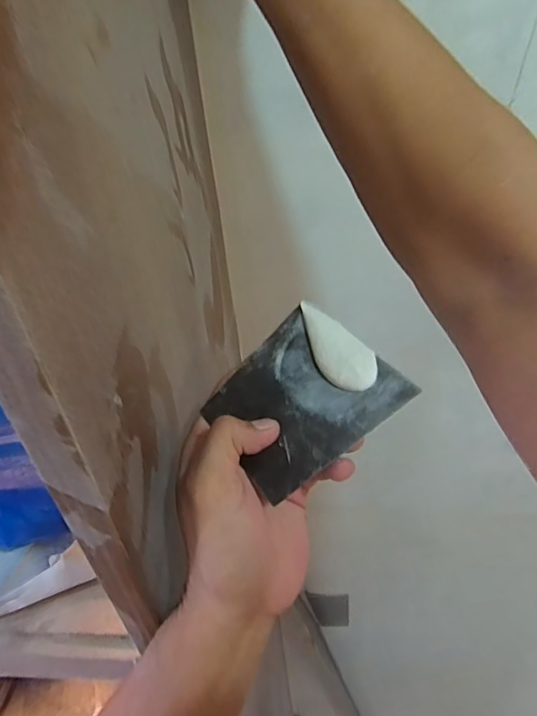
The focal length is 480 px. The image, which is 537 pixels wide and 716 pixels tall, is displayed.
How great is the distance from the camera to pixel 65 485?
198 mm

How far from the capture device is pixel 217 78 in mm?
397

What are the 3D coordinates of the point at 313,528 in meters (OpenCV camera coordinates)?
(0.082, 0.308, 0.874)

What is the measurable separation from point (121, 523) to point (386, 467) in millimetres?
659

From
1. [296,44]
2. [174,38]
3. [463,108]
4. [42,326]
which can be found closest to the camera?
[42,326]

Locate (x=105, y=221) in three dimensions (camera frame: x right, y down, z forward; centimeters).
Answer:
(-7.3, -6.1, 21.5)

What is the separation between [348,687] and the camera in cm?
102.6

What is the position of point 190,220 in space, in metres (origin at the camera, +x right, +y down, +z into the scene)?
(-0.058, -0.102, 0.356)

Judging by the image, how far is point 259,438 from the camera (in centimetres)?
26.0

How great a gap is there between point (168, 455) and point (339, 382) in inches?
4.41

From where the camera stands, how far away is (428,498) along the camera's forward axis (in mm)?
799

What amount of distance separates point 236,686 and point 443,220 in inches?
10.68

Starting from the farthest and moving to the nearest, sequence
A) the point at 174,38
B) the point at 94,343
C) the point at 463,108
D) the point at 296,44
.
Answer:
1. the point at 174,38
2. the point at 296,44
3. the point at 463,108
4. the point at 94,343

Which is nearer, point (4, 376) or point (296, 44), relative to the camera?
point (4, 376)

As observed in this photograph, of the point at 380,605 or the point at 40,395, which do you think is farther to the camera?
the point at 380,605

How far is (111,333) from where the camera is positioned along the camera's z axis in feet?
0.715

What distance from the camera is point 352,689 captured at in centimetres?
104.0

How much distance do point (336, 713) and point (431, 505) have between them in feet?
2.832

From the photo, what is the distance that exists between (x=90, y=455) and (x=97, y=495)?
0.067ft

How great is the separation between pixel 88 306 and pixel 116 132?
9.2cm

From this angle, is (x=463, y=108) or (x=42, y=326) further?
(x=463, y=108)

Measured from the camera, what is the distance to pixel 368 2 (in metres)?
0.248

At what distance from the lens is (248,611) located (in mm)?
250
